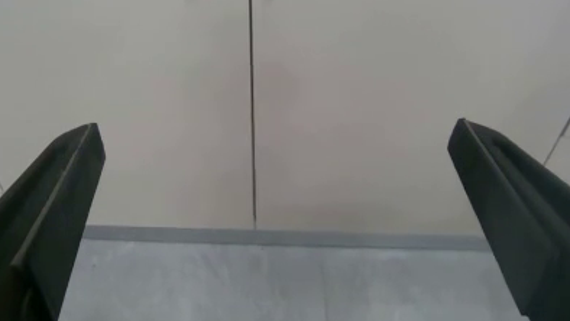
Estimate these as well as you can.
Estimate the camera's range to the surface at 138,256.
=> 34.4 in.
Which is closer to the camera if you compare the surface at 151,48 and the surface at 279,145?
=> The surface at 151,48.
Report the depth value at the surface at 130,114.
=> 23.5 in.
